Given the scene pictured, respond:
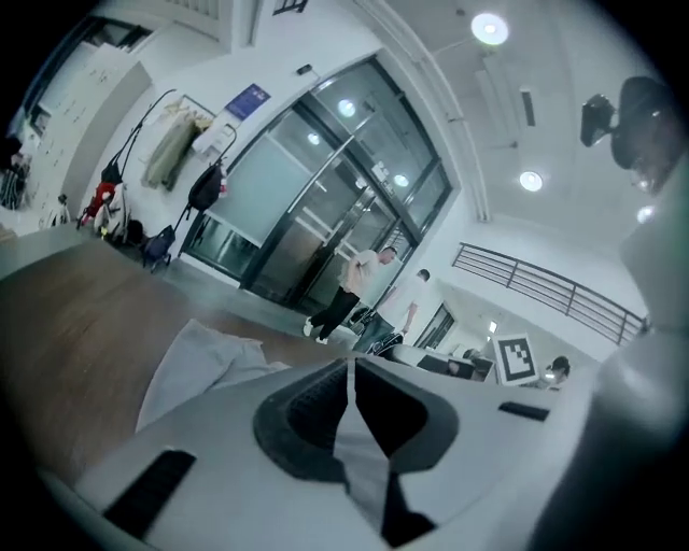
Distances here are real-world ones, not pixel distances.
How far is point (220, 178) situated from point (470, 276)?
4767mm

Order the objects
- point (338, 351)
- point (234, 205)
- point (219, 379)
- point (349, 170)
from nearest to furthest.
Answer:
1. point (219, 379)
2. point (338, 351)
3. point (234, 205)
4. point (349, 170)

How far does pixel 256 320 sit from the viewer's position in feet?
5.567

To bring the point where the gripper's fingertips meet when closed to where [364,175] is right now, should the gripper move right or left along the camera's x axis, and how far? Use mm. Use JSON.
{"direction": "right", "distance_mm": 260}

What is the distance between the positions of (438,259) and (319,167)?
10.703ft

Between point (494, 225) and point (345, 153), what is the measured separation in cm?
440.7

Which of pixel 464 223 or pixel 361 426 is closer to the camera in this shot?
pixel 361 426

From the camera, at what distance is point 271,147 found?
1.634 metres

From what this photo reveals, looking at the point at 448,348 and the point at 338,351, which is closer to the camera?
the point at 338,351

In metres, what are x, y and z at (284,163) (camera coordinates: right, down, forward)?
(-0.814, -1.495, 1.786)

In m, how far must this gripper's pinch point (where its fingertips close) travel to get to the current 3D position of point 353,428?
0.302

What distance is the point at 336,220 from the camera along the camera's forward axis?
240.8 cm

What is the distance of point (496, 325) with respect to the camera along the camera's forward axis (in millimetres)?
3516

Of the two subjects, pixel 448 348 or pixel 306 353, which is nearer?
pixel 306 353

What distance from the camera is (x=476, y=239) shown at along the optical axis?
12.223 ft

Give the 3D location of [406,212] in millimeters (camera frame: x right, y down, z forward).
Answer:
(1137, -1260, 2919)

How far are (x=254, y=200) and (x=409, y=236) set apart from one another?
293.9 centimetres

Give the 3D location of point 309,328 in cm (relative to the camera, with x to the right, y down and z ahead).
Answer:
(-52.1, 70.5, 215.4)

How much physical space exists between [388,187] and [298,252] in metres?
1.825

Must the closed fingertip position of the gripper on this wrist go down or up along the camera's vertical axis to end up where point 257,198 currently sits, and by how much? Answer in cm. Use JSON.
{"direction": "up", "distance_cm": 106.5}

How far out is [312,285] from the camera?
8.580ft

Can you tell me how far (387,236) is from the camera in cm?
293.5

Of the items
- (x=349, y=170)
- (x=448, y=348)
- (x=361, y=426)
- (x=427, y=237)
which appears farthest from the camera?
(x=448, y=348)

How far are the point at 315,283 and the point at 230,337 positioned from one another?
2.354 metres

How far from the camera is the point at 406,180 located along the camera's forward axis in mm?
2833

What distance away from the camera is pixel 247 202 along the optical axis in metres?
1.760

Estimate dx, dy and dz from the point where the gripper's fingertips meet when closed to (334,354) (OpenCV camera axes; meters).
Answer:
(-0.054, 0.219, 0.434)
